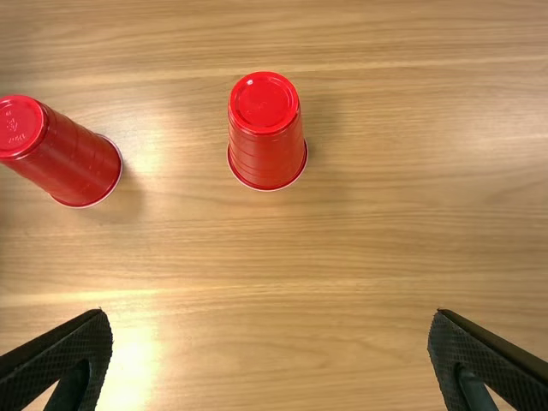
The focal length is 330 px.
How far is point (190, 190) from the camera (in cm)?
39.2
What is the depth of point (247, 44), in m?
0.438
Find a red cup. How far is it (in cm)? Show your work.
Location: (69, 160)
Edge pixels: (35, 183), (70, 119)
Size in pixels = √((70 − 35)² + (183 − 119)²) = 73 px
True size ≈ 7.3 cm
Distance from the camera = focal length × true size ÷ size in pixels = 330 × 7.3 ÷ 73 = 33.0 cm
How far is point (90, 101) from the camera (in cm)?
42.4
